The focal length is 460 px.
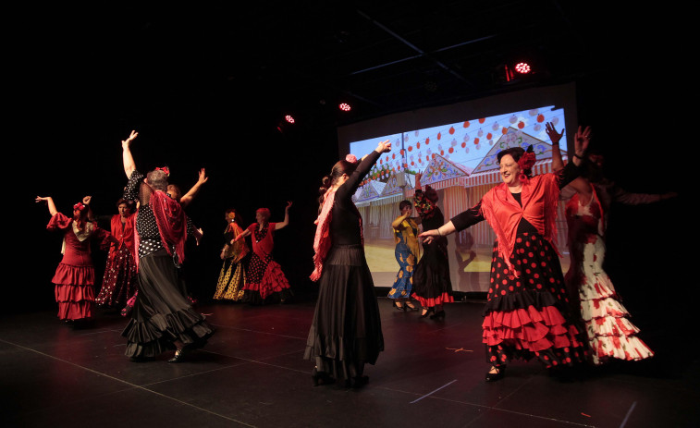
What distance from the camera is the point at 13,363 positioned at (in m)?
3.93

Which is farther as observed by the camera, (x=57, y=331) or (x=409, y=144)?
(x=409, y=144)

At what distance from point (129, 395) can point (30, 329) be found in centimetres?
385

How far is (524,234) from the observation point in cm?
299

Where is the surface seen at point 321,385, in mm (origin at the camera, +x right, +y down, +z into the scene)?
(-193, 1157, 3066)

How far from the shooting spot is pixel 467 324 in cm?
545

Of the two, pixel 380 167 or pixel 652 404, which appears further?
pixel 380 167

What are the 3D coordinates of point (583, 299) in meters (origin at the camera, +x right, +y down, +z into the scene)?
(1.72, 0.63, 3.36)

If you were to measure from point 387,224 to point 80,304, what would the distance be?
16.5 feet

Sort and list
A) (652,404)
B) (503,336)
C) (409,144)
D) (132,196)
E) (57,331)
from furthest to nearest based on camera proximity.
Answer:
(409,144), (57,331), (132,196), (503,336), (652,404)

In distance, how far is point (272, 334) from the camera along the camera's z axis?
5.14 meters

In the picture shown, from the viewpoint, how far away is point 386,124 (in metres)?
8.67

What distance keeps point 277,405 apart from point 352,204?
1330mm

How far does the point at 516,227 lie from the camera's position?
9.89 feet

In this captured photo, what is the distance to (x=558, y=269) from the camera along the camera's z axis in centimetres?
303

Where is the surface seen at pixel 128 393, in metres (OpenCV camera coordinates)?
(-1.45, 1.17, 2.98)

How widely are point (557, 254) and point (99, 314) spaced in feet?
23.0

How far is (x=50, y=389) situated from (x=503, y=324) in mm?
3073

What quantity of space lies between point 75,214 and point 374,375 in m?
4.65

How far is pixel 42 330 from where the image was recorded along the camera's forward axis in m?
5.68

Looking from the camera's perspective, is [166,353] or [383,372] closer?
[383,372]

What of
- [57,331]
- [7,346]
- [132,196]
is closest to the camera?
[132,196]

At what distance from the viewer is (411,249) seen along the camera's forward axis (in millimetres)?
6824
